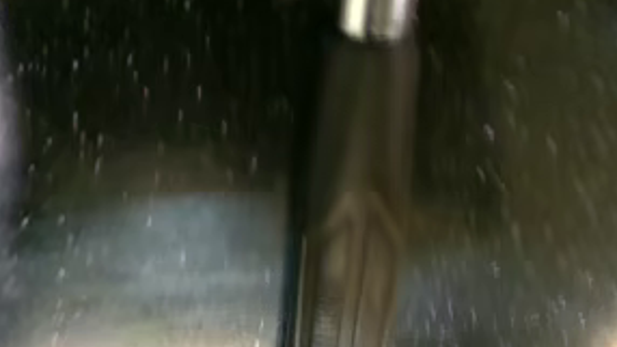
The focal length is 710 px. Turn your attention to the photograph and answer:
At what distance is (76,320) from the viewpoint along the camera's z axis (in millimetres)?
119

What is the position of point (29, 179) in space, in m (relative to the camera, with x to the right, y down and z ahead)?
(-0.043, 0.001, 0.107)

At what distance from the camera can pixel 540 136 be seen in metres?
0.114

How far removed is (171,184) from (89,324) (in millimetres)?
30

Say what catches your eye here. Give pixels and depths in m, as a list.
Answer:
- hammer (346,210): 0.109 m

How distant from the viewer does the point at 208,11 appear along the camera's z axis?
0.100 metres

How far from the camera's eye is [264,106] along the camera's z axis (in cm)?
10.7

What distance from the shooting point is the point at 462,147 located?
11.3cm

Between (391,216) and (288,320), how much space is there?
1.10 inches

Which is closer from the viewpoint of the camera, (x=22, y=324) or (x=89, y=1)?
(x=89, y=1)

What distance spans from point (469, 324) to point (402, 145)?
40 millimetres

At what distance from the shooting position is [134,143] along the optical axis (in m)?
0.107

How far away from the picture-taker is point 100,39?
10.0 centimetres

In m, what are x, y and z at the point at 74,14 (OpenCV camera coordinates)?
(-0.033, -0.022, 0.098)

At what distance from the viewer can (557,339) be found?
0.432 ft
